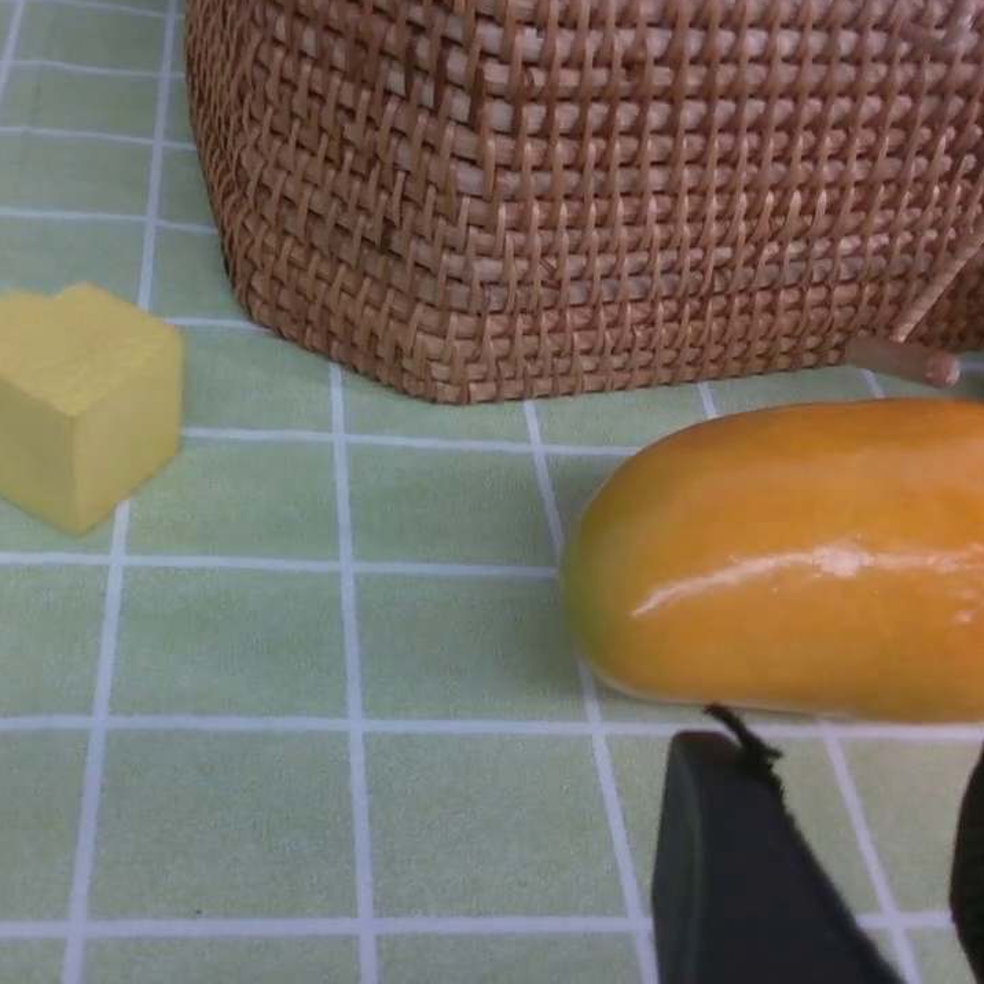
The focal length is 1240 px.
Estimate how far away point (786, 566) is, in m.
0.211
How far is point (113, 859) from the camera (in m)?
0.206
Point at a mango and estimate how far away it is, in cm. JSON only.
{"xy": [870, 560], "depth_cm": 21.1}
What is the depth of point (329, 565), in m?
0.259
